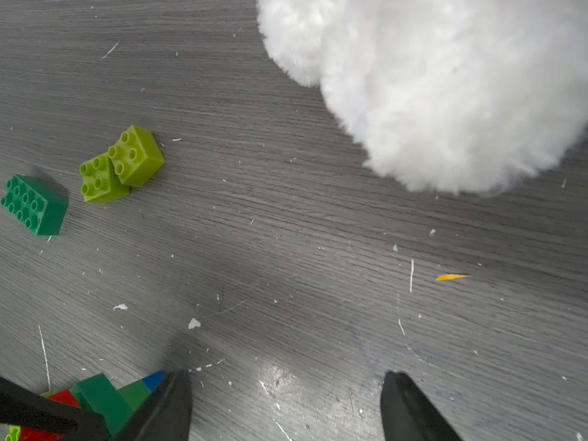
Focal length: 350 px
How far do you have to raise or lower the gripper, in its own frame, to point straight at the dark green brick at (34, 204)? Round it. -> Down 6cm.
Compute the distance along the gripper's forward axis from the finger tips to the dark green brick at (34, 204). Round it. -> Approx. 21cm.
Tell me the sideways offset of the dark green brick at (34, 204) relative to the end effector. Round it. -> Left 24cm.
